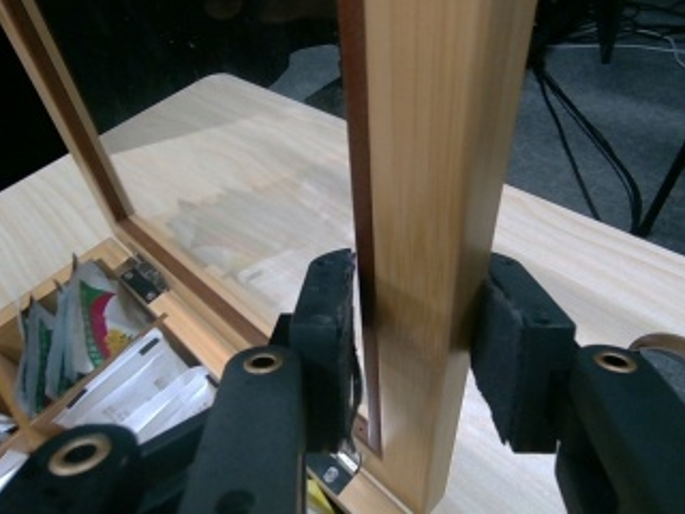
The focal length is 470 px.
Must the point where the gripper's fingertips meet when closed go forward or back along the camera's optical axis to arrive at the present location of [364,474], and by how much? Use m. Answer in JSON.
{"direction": "forward", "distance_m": 0.054}

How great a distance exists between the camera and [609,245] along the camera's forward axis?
0.303 meters

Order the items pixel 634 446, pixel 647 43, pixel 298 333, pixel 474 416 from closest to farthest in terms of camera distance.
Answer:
pixel 634 446
pixel 298 333
pixel 474 416
pixel 647 43

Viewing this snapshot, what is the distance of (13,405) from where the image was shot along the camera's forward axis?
0.212m

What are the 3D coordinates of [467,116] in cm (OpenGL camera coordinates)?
(1.7, 1.9, -6.3)

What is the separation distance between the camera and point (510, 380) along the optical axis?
0.077m

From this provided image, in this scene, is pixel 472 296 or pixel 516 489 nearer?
pixel 472 296

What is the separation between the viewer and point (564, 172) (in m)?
1.246

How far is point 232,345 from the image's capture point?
0.695 feet

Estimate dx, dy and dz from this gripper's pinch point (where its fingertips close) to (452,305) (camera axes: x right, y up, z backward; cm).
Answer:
(0.4, -0.2, 2.9)

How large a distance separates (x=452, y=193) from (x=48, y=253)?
0.417 meters

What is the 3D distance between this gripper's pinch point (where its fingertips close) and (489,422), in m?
0.166

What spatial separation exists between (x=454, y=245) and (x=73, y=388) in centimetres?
20.2

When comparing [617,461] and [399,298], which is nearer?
[617,461]

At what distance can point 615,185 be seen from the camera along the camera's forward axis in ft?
3.886

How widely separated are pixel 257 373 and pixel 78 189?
0.459 metres

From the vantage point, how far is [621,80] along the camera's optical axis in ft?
4.844

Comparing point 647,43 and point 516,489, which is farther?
point 647,43

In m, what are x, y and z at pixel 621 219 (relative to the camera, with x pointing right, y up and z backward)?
(0.694, 0.093, -1.112)

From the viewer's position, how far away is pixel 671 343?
251mm

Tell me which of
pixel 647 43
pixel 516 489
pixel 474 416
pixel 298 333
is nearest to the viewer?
pixel 298 333

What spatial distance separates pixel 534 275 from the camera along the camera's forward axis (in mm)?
298

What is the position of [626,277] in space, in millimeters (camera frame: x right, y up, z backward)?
(180, -13, -285)

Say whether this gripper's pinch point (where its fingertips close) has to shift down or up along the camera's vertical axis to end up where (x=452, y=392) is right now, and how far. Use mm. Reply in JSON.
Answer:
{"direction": "down", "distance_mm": 24}

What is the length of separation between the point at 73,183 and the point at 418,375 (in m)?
0.465

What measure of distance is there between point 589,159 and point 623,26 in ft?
2.696
